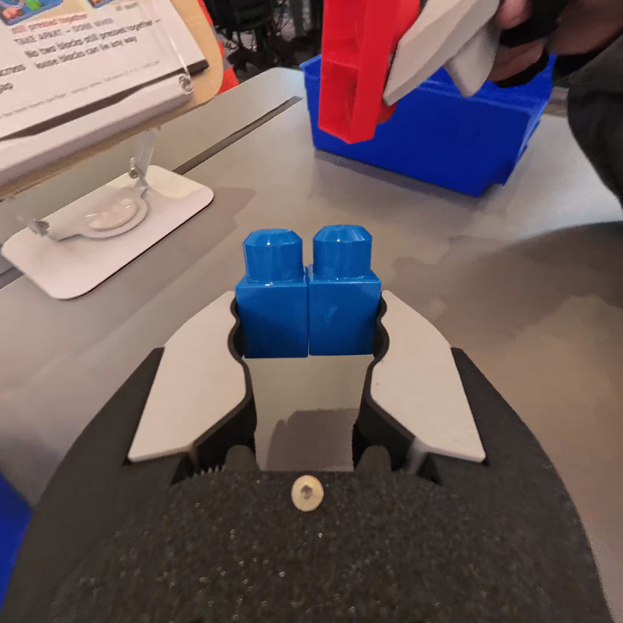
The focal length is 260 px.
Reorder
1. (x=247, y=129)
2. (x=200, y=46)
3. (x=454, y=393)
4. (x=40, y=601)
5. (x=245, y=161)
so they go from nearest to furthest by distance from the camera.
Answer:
(x=40, y=601) < (x=454, y=393) < (x=200, y=46) < (x=245, y=161) < (x=247, y=129)

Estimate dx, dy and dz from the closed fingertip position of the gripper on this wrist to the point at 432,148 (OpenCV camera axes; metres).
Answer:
(0.153, -0.194, 0.184)

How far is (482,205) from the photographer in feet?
1.104

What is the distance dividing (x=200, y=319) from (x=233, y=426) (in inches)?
1.94

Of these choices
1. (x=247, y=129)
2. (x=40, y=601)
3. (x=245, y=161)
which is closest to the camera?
(x=40, y=601)

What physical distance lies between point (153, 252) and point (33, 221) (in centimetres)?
12.9

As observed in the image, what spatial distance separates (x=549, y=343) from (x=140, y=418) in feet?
0.996

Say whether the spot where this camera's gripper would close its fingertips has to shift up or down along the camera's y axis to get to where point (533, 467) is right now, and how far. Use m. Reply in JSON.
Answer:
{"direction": "down", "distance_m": 0.043}

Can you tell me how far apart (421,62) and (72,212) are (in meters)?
0.437

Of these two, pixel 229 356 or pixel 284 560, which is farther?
pixel 229 356

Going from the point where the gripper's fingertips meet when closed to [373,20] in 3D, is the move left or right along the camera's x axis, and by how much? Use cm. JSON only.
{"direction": "right", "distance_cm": 2.8}

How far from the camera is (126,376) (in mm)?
229

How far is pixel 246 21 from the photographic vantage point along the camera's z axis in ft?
7.076

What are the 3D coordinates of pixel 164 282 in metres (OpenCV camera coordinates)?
(-0.161, -0.031, 0.286)

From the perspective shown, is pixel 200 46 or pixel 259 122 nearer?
pixel 200 46

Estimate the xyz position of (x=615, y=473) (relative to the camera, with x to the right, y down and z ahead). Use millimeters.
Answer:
(208, 111, 179)

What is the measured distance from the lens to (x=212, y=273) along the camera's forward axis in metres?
0.291

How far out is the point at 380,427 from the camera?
69 millimetres

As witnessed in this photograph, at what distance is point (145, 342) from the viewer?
0.809 ft

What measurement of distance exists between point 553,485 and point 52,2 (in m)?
0.382

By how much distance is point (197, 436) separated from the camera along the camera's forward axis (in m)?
0.062

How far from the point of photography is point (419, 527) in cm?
4.5

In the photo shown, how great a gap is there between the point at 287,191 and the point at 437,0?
10.55 inches

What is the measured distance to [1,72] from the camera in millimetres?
179

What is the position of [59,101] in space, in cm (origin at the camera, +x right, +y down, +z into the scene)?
(-19.1, -16.0, 19.9)

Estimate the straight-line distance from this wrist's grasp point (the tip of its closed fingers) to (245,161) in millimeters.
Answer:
373

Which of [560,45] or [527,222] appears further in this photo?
[527,222]
